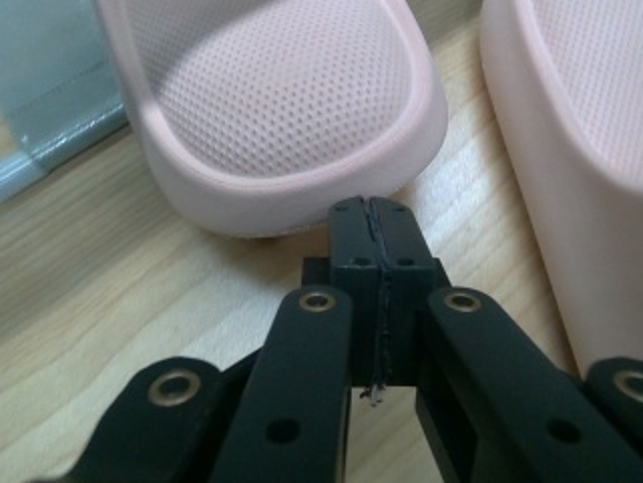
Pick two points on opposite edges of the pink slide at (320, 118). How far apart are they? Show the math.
Real size: about 8.8 cm
Edges: (129, 118), (447, 118)
Apparent size = 447 - 129 = 318 px
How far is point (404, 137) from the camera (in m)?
0.112
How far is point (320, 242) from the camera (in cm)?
14.1
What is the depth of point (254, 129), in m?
0.108
